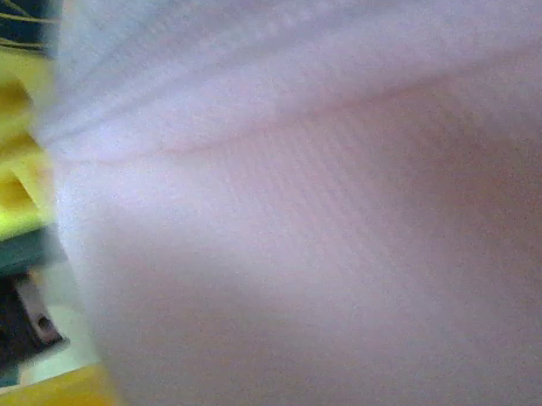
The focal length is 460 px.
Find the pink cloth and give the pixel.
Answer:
[380,259]

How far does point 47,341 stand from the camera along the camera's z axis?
0.530ft

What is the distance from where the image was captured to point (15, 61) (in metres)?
0.125

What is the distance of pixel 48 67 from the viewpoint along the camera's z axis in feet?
0.423

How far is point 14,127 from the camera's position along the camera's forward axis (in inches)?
4.82

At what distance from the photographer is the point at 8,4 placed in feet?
1.946
